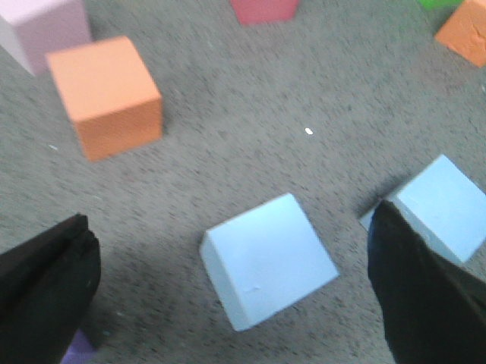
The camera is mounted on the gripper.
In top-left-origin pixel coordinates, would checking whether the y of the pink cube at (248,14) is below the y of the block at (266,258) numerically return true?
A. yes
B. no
A
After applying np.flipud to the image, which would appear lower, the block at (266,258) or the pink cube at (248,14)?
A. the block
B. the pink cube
B
